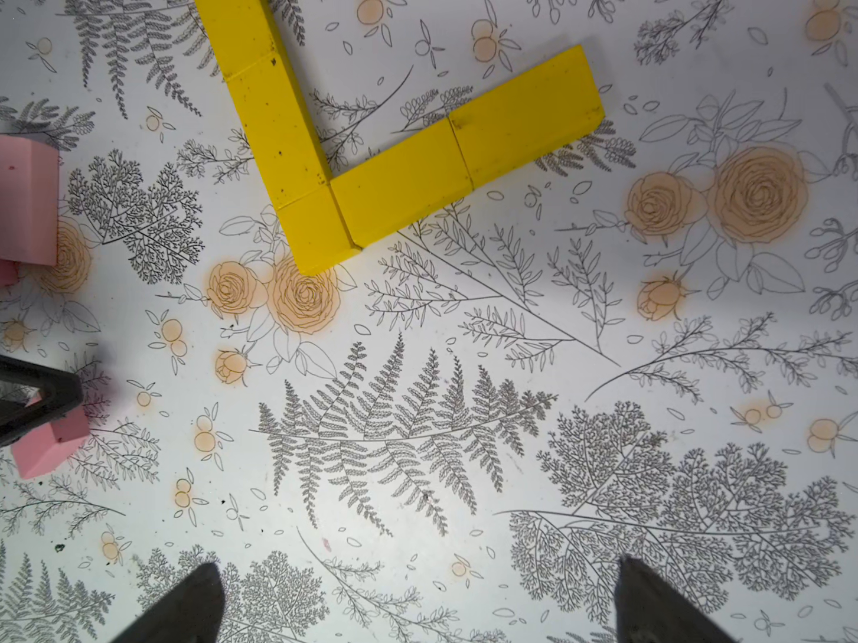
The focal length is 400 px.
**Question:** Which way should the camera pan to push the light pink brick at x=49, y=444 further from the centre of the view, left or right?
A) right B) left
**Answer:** A

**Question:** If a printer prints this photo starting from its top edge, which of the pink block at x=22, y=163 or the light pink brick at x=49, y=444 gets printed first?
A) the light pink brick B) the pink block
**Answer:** B

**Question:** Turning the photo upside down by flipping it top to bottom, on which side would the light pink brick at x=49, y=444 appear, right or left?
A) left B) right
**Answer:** A

